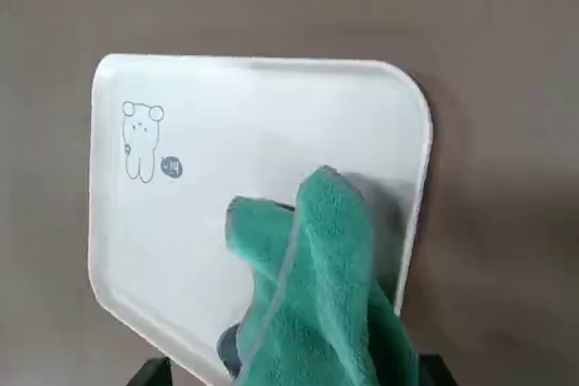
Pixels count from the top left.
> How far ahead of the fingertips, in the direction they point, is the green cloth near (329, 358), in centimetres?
About 2.9 centimetres.
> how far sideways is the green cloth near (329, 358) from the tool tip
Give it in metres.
Right: 0.011 metres.
